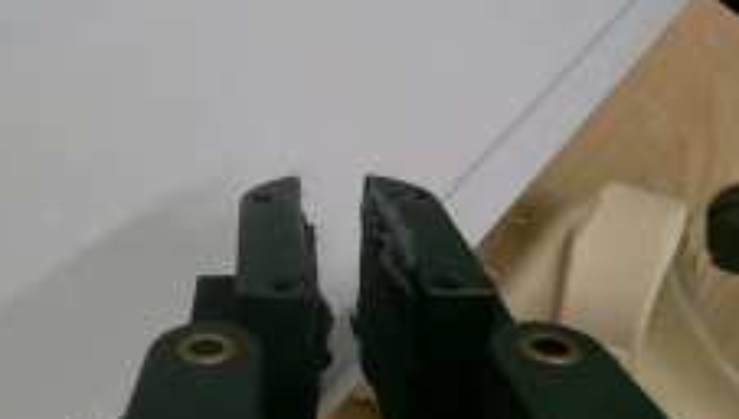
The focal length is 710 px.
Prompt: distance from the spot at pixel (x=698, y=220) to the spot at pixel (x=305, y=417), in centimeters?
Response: 38.5 cm

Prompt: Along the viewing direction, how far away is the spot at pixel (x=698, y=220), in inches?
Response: 16.4 in

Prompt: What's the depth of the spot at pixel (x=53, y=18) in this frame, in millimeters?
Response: 112 mm

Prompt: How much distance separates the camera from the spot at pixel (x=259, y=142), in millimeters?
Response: 112 mm

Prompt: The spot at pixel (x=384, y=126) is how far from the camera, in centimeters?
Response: 12.5 cm

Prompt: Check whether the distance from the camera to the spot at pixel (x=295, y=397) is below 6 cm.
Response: No

